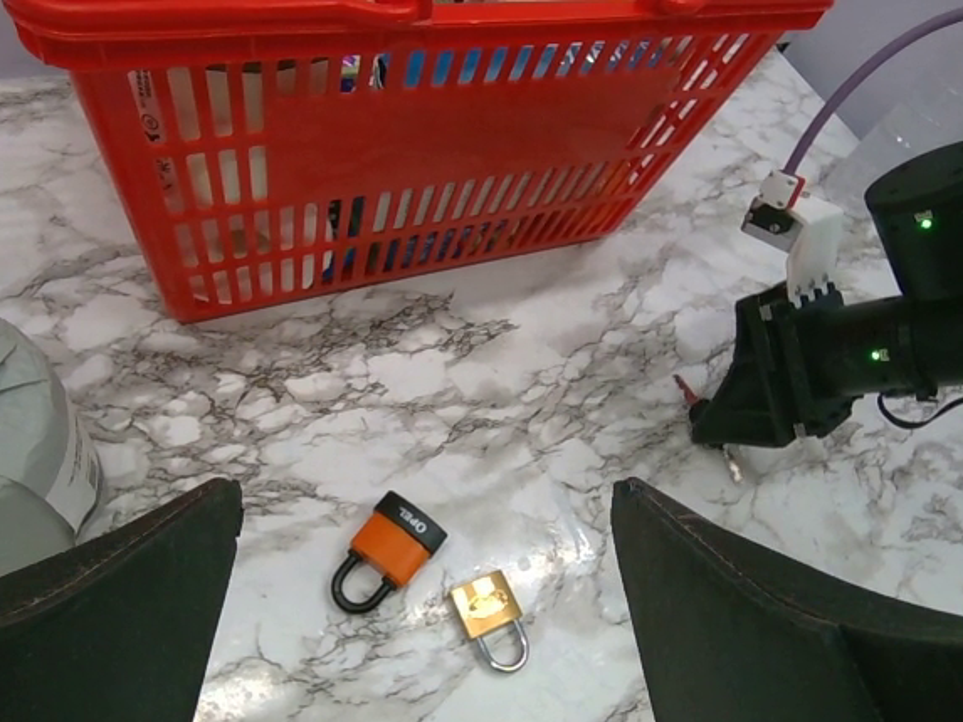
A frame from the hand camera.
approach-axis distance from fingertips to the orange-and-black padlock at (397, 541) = 10.9 cm
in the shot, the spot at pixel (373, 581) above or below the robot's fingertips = below
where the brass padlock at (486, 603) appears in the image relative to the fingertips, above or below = below
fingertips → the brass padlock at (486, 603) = 26.6 cm
